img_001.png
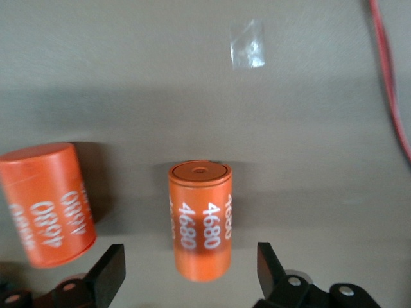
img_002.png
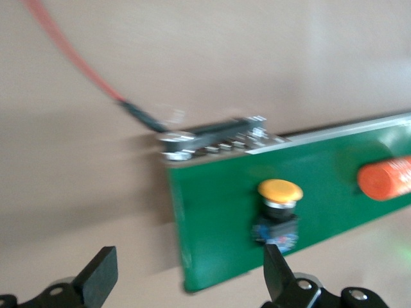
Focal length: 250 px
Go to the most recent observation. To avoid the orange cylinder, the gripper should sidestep left.
